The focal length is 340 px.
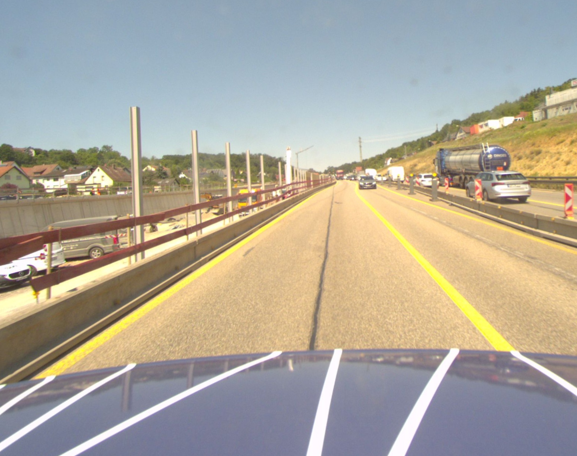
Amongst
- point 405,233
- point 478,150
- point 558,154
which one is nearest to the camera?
point 405,233

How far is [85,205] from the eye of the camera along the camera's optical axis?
42609 mm

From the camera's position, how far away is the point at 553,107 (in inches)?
2685

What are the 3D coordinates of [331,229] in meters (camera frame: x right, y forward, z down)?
(1.40, 10.67, 0.05)

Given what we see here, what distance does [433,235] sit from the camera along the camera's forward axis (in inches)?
343

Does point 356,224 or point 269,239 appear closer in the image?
point 269,239

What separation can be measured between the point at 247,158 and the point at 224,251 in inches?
770

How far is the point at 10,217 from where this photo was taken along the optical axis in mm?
33536

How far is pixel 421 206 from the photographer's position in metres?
15.6

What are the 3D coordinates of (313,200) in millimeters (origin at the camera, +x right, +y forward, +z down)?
(1870, 23241, -1896)

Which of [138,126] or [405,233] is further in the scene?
[138,126]

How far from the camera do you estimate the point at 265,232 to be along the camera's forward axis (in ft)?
36.2

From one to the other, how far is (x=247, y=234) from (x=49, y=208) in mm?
35810

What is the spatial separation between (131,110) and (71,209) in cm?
3374

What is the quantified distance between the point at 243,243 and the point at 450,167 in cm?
2837

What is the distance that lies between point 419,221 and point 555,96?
84969mm

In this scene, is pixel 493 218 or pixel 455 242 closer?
pixel 455 242

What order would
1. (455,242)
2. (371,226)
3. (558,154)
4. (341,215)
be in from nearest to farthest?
(455,242) → (371,226) → (341,215) → (558,154)

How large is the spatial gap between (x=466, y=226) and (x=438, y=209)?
4.57 meters

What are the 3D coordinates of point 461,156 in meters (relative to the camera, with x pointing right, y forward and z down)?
(14.86, 26.96, -5.95)

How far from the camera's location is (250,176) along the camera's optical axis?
26767 mm

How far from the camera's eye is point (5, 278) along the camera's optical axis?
155 inches

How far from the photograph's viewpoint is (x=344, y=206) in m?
18.1
